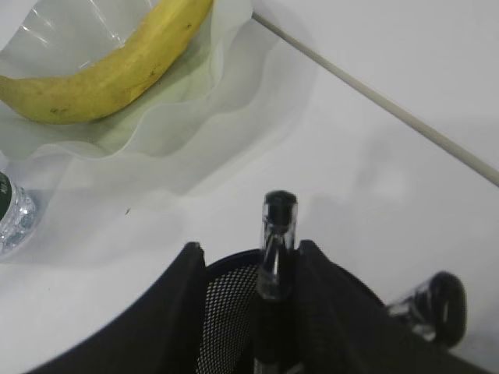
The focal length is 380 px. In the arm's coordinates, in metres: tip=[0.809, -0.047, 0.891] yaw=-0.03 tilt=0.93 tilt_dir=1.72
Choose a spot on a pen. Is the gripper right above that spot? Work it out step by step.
Pen: pixel (278, 234)
Spot straight below the gripper: (289, 305)
Gap right in the picture: about 0.012 m (measured in the arm's xy plane; from this camera angle, the point appears left of the landing spot)
Gap up in the picture: about -0.001 m
Picture right, in the arm's axes = (cos(yaw), sin(yaw)) = (cos(-0.03), sin(-0.03)) = (1.000, -0.030)
Picture up, in the arm's axes = (-sin(yaw), cos(yaw)) = (0.030, 1.000)
Move = gap right * picture right + gap up * picture up = 0.012 * (1.000, -0.030) + (-0.001) * (0.030, 1.000) = (0.012, -0.001) m
Goal = tip + move = (0.809, -0.047) + (0.012, -0.001) = (0.821, -0.048) m
Distance to move = sqrt(0.012^2 + (-0.001)^2) = 0.012 m
Lined up (within 0.02 m)? 0.012 < 0.02, so yes
